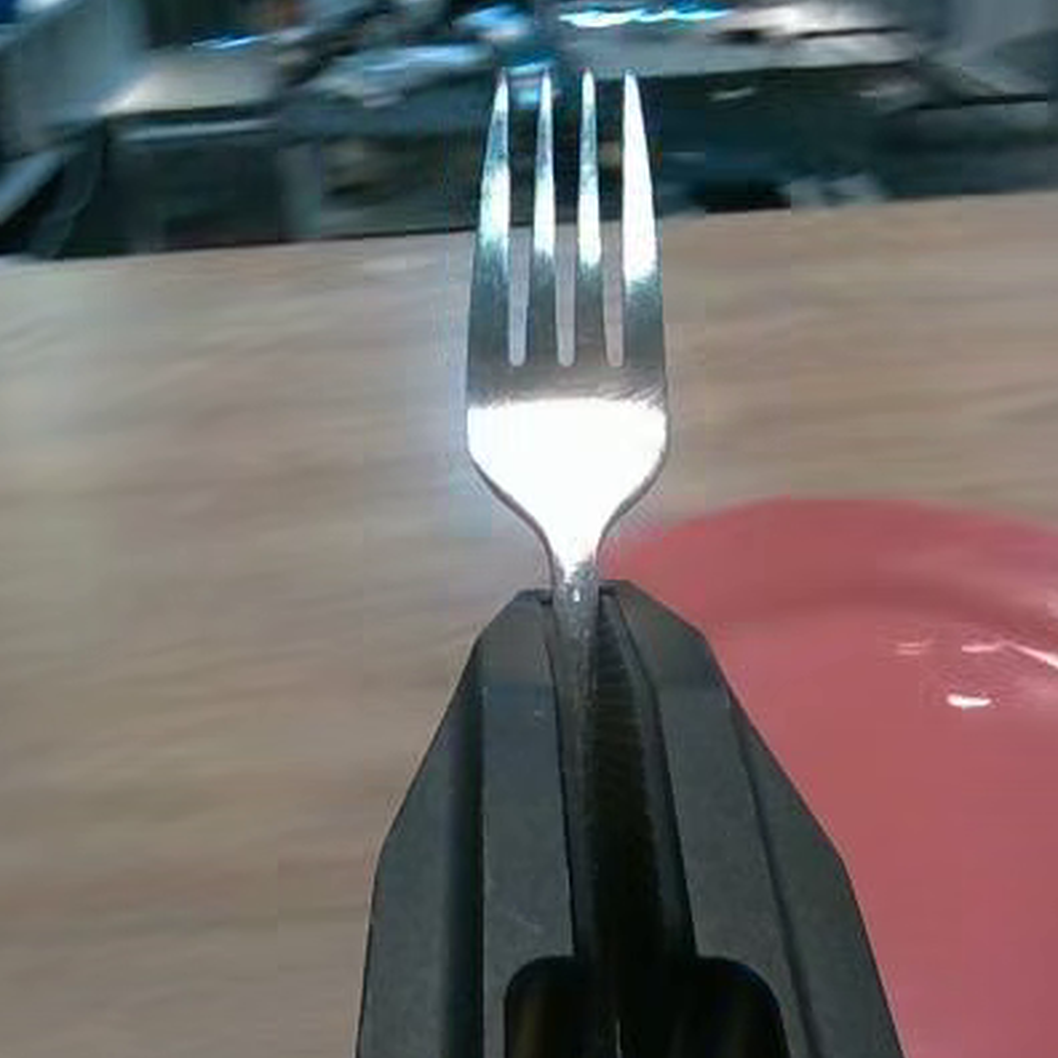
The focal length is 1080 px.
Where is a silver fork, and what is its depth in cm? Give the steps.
Position in the image: (565, 428)
Edge pixels: (468, 396), (666, 396)
Size in the image = 666 - 468 = 198 px
Real size: about 2.4 cm
Distance = focal length * real size / size in the image = 1080 * 2.4 / 198 = 13.1 cm
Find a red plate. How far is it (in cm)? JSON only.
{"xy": [1040, 736], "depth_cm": 25.2}
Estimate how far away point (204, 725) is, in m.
0.28
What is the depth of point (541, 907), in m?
0.07
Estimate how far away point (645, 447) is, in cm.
12.1
